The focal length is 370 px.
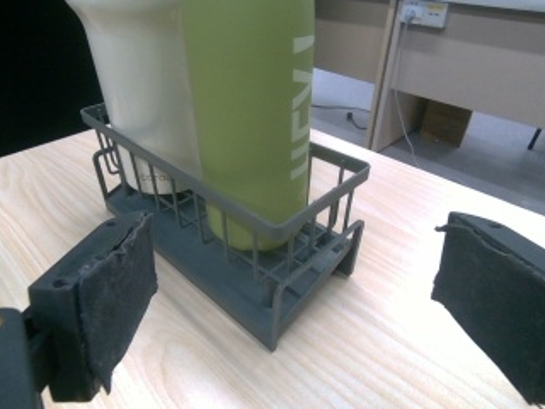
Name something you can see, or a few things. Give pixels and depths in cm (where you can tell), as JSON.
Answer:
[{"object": "green bottle", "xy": [251, 109], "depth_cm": 19.1}, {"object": "wire rack", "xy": [276, 256]}]

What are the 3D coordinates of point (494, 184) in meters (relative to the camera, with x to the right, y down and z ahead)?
(0.967, -0.085, 1.634)

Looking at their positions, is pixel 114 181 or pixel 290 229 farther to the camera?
pixel 114 181

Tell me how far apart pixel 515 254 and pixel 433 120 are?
2045 mm

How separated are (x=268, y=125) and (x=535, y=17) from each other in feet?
4.738

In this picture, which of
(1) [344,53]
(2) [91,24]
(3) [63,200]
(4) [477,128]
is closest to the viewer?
(2) [91,24]

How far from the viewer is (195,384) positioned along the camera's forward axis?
0.735 feet

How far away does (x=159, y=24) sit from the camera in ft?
0.750

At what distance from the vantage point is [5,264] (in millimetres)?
302

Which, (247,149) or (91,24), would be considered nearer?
(247,149)

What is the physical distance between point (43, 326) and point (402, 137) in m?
2.071

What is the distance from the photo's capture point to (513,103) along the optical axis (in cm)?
138.4

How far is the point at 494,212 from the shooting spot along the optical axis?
0.381 m

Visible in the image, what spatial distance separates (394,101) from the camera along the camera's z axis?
173.8 centimetres

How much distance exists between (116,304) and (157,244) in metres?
0.240

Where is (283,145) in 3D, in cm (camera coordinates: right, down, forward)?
(0.6, -3.3, 20.7)

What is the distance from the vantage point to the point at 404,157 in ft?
5.913

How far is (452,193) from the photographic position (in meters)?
0.405
